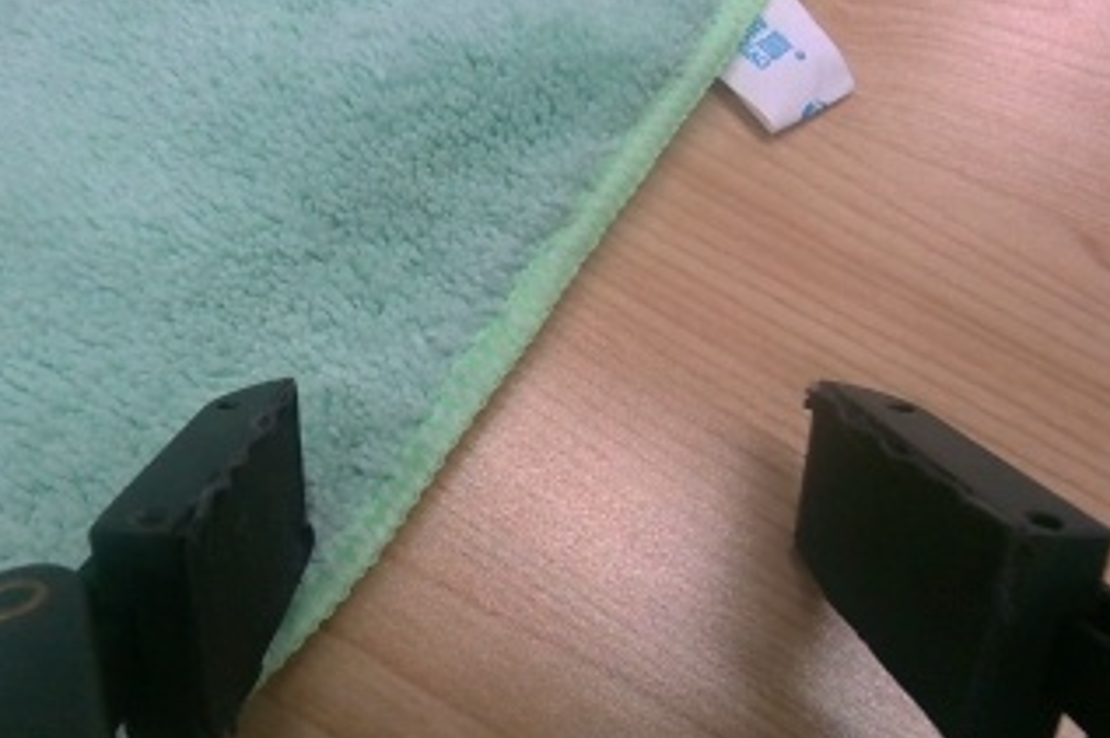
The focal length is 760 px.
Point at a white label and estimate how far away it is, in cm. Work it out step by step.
Position in the image: (789, 61)
Endpoints: (749, 28), (822, 109)
Apparent size = sqrt((822 - 749)^2 + (109 - 28)^2) = 109 px
Physical size ≈ 2.0 cm
Distance from the camera = focal length * physical size / apparent size = 760 * 2.0 / 109 = 13.9 cm
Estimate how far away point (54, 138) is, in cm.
11.5
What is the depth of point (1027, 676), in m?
0.064
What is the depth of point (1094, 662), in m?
0.061
